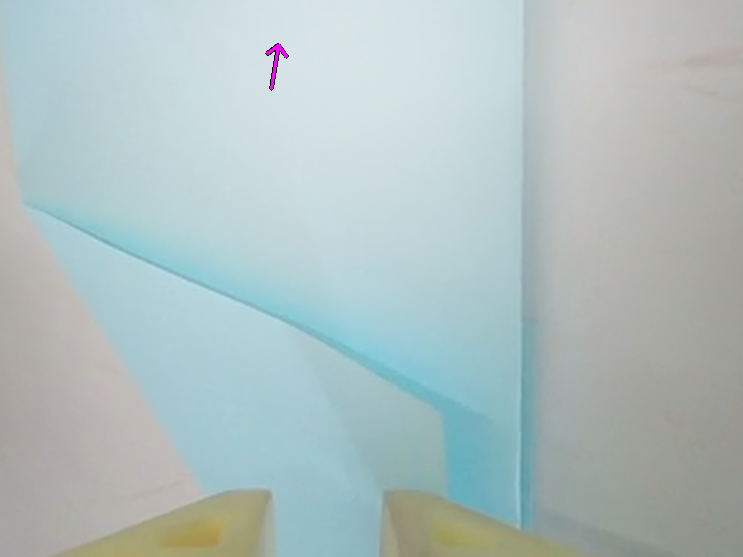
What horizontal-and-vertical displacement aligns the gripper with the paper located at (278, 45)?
Left 0.6 cm, up 4.3 cm

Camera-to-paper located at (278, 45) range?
10.7 cm

